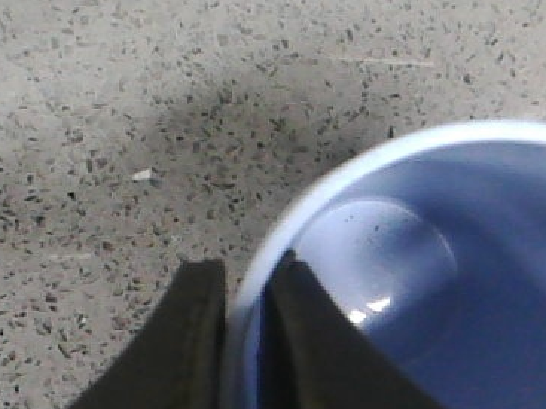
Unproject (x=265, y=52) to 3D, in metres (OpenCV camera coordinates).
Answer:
(-0.002, -0.044, 0.209)

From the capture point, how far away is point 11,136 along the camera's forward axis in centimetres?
19.5

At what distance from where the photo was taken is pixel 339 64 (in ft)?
0.699

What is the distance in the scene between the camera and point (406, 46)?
0.713ft

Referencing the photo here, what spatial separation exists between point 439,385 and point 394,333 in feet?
0.054

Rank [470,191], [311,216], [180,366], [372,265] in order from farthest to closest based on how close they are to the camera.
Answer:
[372,265], [470,191], [311,216], [180,366]

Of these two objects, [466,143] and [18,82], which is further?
[18,82]

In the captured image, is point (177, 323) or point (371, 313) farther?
point (371, 313)

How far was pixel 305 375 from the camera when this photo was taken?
8.5 cm

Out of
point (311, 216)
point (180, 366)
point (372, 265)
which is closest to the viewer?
point (180, 366)

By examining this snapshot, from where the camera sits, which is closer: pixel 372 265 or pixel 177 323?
pixel 177 323

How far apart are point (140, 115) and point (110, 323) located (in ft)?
0.188

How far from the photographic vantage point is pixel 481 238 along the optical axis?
0.578ft

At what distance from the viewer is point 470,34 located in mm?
221

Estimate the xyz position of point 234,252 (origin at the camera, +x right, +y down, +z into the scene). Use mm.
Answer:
(-11, 13, 205)

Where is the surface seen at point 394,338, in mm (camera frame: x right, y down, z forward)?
(31, 34, 193)

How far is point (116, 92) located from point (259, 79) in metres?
0.041

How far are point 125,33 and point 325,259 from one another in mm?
84

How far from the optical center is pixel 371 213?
192 millimetres

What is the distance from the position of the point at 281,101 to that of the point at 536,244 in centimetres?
8.2

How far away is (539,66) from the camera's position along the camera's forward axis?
225mm

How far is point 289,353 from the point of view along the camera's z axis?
3.62 inches

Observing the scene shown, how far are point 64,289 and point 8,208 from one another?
2.6 centimetres
